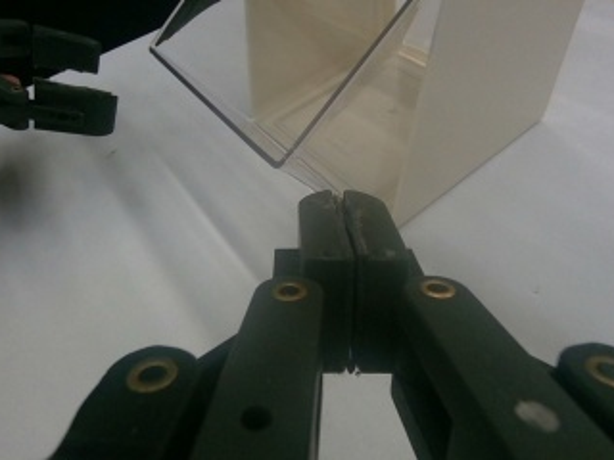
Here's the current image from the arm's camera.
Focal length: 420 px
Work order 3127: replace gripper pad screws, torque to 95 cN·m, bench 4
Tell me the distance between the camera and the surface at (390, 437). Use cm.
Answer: 15.6 centimetres.
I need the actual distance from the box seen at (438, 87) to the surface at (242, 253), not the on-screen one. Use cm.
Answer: 12.3 centimetres.
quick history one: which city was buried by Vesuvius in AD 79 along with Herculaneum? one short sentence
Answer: Pompeii was buried along with Herculaneum when Vesuvius erupted in AD 79.
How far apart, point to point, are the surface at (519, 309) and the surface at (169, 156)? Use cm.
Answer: 22.4 centimetres.
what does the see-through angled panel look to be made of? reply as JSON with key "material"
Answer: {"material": "clear plastic"}
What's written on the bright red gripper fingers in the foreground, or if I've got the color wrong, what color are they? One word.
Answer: Black
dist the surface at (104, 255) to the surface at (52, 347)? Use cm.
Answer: 5.4 centimetres.
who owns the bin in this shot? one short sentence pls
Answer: The photo doesn't show who owns it, so I can't tell.
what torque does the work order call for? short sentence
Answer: The work order calls for 95 cN·m.
